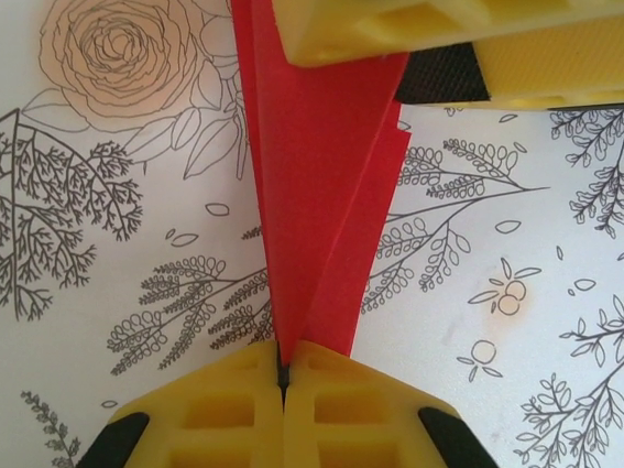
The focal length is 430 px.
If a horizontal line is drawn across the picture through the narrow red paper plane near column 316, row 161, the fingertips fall below it.
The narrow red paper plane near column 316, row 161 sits 1.8 inches from the gripper's fingertips.
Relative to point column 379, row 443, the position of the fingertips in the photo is higher.
